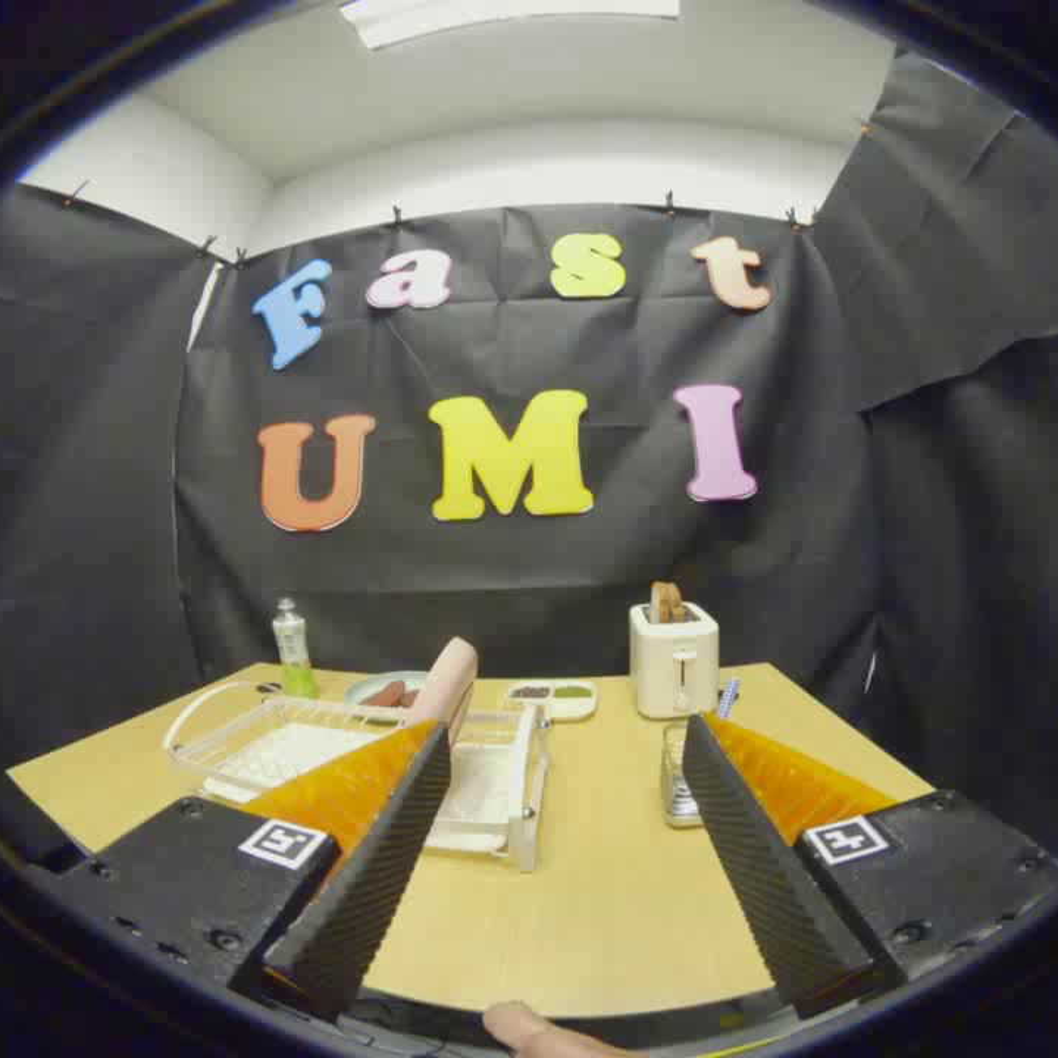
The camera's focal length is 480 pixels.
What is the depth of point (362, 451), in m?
1.004
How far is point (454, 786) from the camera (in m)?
0.462
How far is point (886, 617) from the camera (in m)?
0.947
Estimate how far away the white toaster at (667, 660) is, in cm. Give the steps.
True size: about 13.0 cm
Edges: (630, 662), (717, 659)
Size in the image = sqrt((717 - 630)^2 + (662 - 659)^2) = 87 px
Depth = focal length * true size / size in the image = 480 * 13.0 / 87 = 71.7 cm
